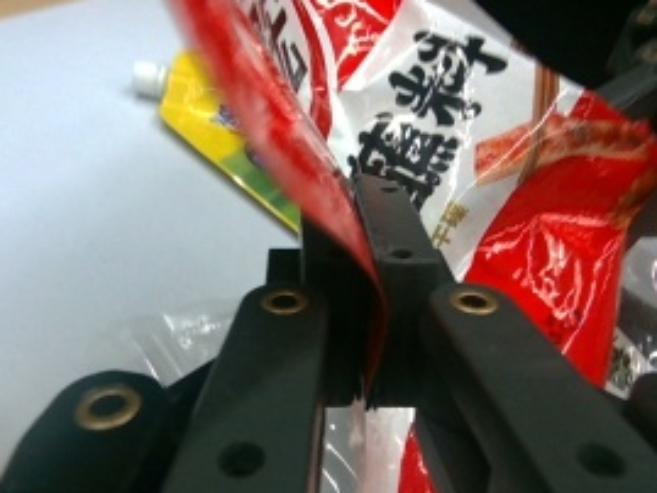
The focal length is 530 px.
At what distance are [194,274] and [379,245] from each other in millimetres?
178

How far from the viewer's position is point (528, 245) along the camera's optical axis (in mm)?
142

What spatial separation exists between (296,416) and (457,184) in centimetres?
9.6

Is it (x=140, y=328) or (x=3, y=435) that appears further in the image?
(x=140, y=328)

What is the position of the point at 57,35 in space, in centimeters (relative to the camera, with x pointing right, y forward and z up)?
(-21.2, 40.4, 16.6)

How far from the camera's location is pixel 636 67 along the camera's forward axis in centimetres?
17.1

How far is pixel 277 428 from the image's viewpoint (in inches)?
2.19

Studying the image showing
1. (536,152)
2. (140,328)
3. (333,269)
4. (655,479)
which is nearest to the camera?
(655,479)

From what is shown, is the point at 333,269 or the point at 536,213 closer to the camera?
the point at 333,269

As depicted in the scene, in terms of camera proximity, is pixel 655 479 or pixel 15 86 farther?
pixel 15 86

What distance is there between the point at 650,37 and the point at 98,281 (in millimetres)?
236

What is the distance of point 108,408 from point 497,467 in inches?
1.72

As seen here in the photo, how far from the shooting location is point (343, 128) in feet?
0.45

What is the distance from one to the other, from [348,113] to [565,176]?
6.1 centimetres

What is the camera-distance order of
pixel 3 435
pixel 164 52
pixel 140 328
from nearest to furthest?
1. pixel 3 435
2. pixel 140 328
3. pixel 164 52

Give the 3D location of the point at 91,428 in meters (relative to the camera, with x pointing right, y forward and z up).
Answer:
(-0.026, 0.057, -0.020)

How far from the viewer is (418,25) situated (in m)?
0.14

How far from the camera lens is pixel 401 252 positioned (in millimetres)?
88

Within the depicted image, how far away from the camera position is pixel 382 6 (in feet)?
0.46

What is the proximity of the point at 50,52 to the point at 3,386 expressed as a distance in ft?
0.94

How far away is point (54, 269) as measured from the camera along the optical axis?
0.23m

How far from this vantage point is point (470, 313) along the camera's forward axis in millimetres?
75

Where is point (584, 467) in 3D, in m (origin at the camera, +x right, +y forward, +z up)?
(0.025, 0.052, -0.022)
